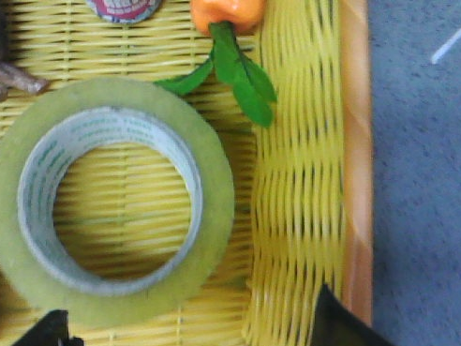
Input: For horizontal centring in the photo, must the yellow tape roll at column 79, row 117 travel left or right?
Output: right
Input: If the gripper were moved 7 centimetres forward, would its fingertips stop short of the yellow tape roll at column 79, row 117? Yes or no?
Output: Yes
